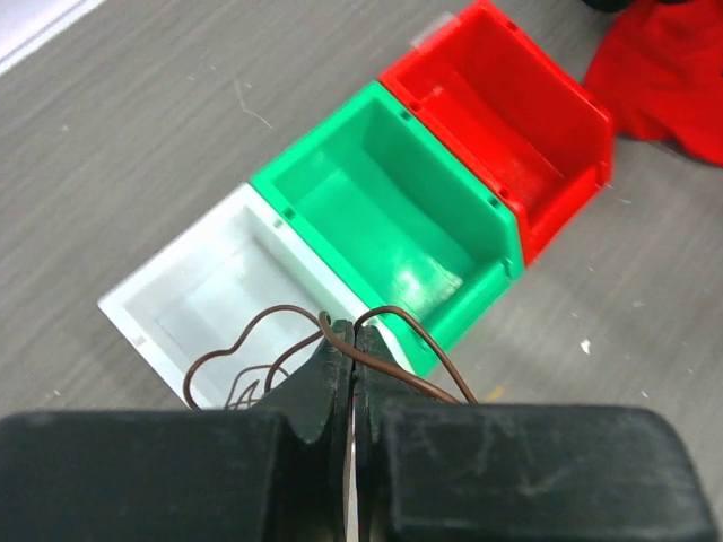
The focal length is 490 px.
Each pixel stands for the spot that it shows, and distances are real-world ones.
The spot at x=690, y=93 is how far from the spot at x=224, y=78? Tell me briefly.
Somewhere around 17.2 inches.
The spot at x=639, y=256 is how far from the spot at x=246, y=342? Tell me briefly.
Somewhere around 13.7 inches.
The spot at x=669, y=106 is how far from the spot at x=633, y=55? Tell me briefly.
Somewhere around 2.5 inches.
